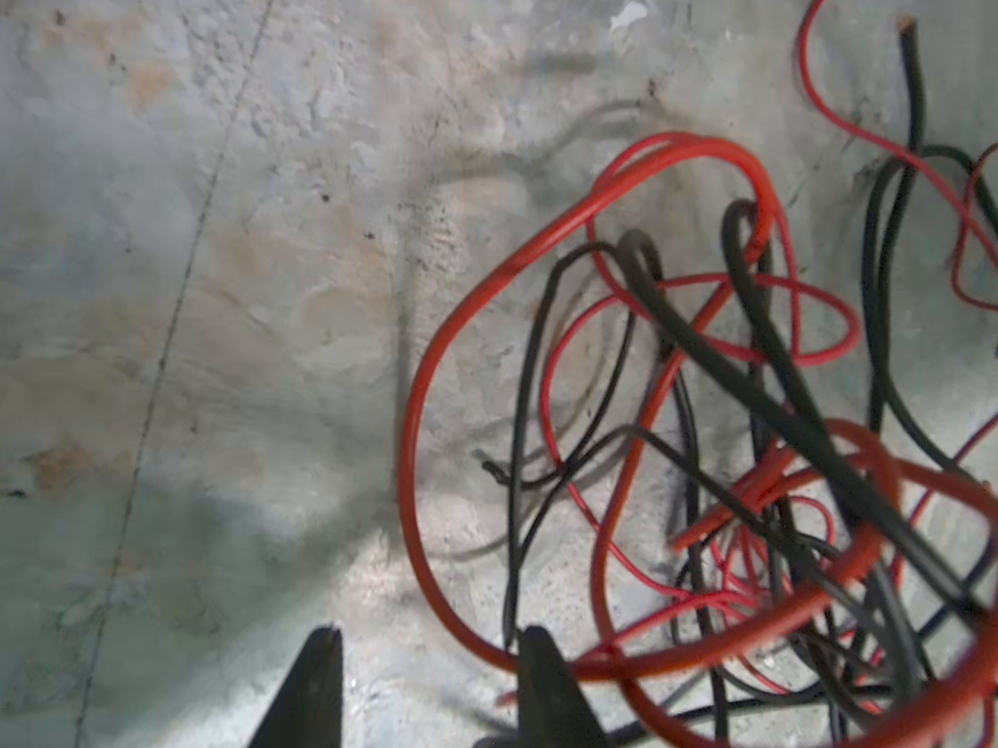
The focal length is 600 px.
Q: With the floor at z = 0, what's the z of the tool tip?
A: I'd estimate 0.028 m.
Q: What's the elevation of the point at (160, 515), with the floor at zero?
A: It's 0.000 m up.
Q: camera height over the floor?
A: It's 0.109 m up.
